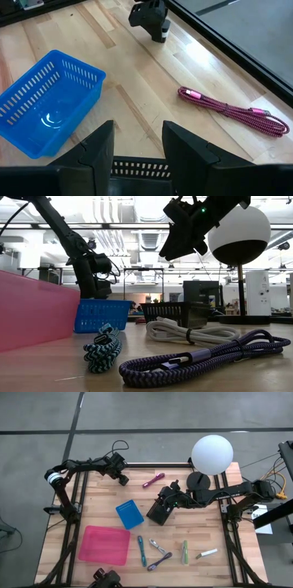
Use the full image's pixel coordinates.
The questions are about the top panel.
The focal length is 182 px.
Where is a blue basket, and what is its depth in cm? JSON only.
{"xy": [42, 108], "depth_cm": 31.1}
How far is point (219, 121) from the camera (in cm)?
29.5
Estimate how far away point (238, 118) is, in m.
0.292
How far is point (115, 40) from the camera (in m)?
0.405
